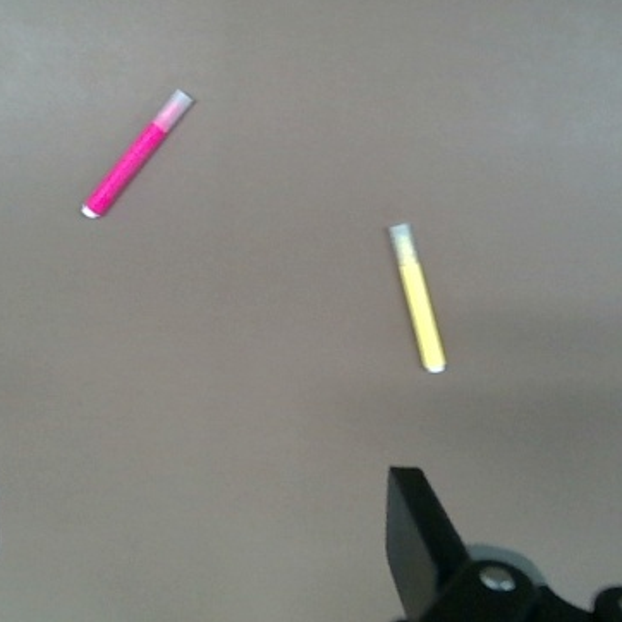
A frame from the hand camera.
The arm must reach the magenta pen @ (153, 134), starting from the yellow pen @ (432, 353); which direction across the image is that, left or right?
left
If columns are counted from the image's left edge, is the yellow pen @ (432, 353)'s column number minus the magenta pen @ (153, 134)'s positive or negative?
positive
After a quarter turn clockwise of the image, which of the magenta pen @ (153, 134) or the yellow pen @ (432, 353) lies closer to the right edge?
the magenta pen
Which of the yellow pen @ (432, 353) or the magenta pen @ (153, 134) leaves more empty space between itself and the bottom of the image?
the magenta pen
